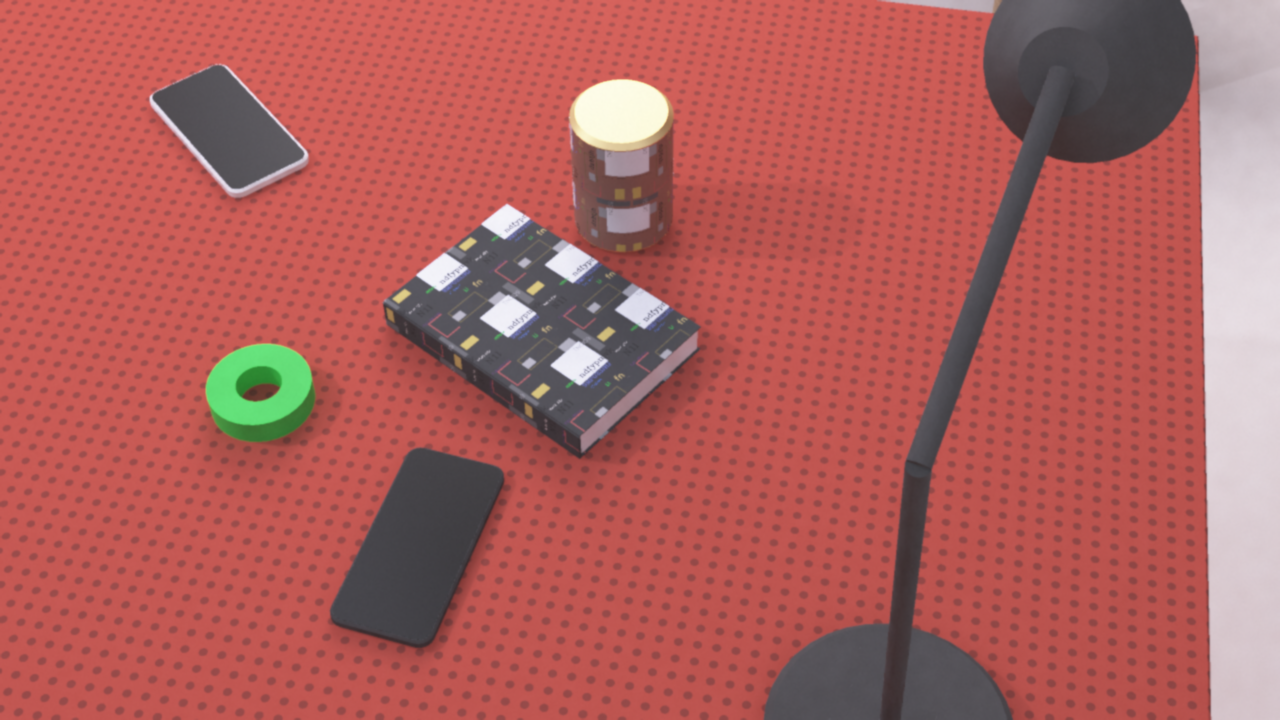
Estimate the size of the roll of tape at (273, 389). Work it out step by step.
True span ≈ 7.1 cm
Endpoints: (209, 406), (312, 380)
Span in pixels = √((312 − 209)² + (406 − 380)²) = 106 px
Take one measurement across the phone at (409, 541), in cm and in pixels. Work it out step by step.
True span ≈ 7.0 cm
Endpoints: (371, 525), (465, 567)
Span in pixels = √((465 − 371)² + (567 − 525)²) = 103 px
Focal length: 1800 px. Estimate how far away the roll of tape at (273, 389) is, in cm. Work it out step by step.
Distance from the camera = focal length × true span ÷ span in pixels = 1800 × 7.1 ÷ 106 = 120.6 cm
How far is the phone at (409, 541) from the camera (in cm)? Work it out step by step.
Distance from the camera = focal length × true span ÷ span in pixels = 1800 × 7.0 ÷ 103 = 122.3 cm
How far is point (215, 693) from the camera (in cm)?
110.2
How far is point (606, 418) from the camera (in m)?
1.220
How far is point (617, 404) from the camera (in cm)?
122.2
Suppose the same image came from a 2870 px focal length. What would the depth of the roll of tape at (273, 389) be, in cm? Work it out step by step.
Distance from the camera = focal length × true span ÷ span in pixels = 2870 × 7.1 ÷ 106 = 192.2 cm
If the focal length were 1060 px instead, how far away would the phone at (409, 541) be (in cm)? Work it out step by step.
Distance from the camera = focal length × true span ÷ span in pixels = 1060 × 7.0 ÷ 103 = 72.0 cm
